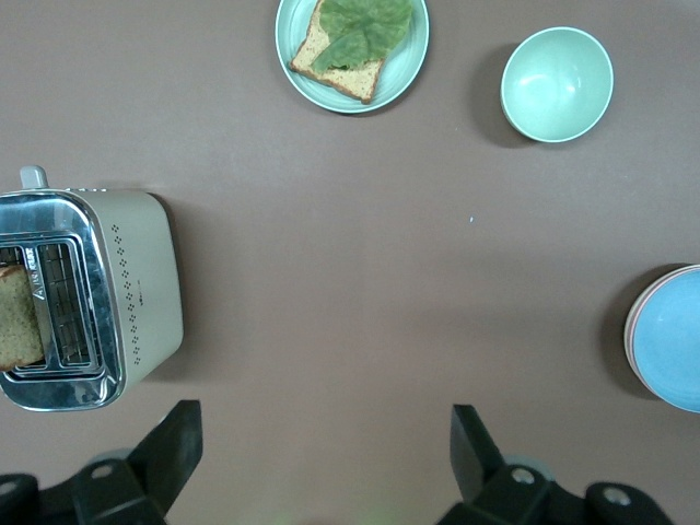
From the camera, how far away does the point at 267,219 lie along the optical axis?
1.996 ft

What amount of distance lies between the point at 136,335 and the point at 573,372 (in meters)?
0.602

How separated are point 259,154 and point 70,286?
0.935ft

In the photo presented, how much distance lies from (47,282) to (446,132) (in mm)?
519

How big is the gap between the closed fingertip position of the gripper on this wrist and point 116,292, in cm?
39.4

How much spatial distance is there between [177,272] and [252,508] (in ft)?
1.322

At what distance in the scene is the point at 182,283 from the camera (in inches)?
24.80

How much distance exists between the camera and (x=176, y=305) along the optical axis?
23.60 inches

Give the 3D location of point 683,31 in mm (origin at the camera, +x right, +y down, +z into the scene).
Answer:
(423, -303, 542)

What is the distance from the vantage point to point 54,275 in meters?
0.464

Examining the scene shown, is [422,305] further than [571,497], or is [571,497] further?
[422,305]

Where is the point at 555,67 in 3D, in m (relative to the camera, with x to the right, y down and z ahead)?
(0.259, -0.257, 0.540)

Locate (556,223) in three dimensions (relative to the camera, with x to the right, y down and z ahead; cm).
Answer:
(28.4, -6.1, 59.1)

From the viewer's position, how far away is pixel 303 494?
682 millimetres

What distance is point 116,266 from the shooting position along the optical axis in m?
0.468

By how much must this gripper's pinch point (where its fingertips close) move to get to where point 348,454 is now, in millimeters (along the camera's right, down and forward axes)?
(2, 233, 501)

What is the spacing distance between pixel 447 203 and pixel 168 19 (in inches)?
17.90

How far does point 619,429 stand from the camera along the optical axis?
635 mm

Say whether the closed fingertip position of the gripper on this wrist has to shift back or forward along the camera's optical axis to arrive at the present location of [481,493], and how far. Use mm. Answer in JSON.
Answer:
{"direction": "back", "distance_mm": 66}

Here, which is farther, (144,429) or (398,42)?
(144,429)

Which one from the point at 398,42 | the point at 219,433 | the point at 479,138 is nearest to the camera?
the point at 398,42

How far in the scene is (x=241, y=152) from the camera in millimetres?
593

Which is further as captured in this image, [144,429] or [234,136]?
[144,429]

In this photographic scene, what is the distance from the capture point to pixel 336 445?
2.179 ft

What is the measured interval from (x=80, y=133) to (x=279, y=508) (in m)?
0.648

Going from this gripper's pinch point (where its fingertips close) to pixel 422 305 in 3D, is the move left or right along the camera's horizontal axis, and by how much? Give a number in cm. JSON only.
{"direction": "right", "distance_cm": 11.1}

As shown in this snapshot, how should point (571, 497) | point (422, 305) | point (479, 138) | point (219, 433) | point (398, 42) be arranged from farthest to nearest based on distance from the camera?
point (219, 433), point (422, 305), point (479, 138), point (398, 42), point (571, 497)
